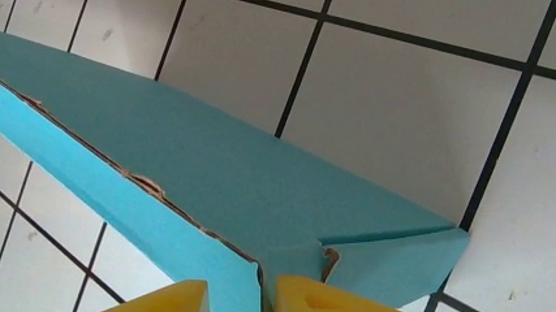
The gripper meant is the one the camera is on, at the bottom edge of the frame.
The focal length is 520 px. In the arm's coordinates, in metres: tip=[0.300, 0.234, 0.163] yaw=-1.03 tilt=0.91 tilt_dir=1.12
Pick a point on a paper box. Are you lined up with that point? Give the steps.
Paper box: at (233, 208)
Where the gripper would land, going straight down: (259, 302)
Error right in the image ≈ -0.013 m
Error up in the image ≈ 0.019 m
Image right, in the arm's axes = (cos(yaw), sin(yaw)) = (cos(-1.03), sin(-1.03)) = (0.515, -0.857)
Image up, in the arm's axes = (-sin(yaw), cos(yaw)) = (0.857, 0.515)
Move = error right × image right + error up × image up = -0.013 × (0.515, -0.857) + 0.019 × (0.857, 0.515) = (0.010, 0.021) m
Goal = tip + move = (0.300, 0.234) + (0.010, 0.021) = (0.310, 0.255) m
Distance to move = √(0.010² + 0.021²) = 0.023 m
Lined up (within 0.02 m)? 0.023 ≥ 0.02, so no
